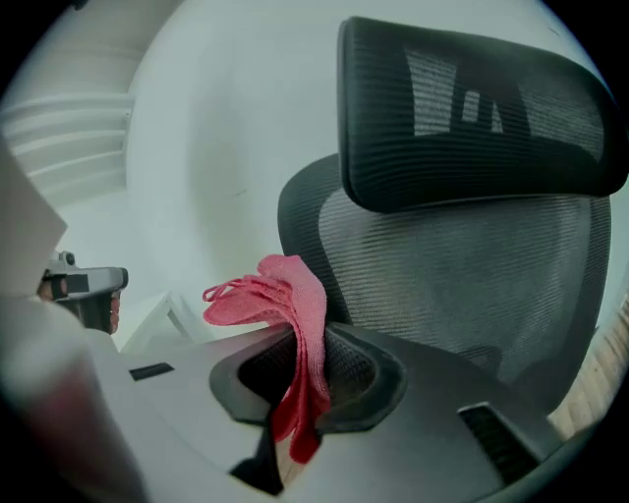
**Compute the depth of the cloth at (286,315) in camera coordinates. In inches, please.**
3.7 in.

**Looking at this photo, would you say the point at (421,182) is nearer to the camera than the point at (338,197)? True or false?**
True.

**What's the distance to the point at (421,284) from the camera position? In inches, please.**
4.8 in.

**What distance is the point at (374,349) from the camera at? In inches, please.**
2.4 in.

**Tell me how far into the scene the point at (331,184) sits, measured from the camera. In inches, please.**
6.0 in.

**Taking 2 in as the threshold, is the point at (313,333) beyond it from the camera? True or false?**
True.

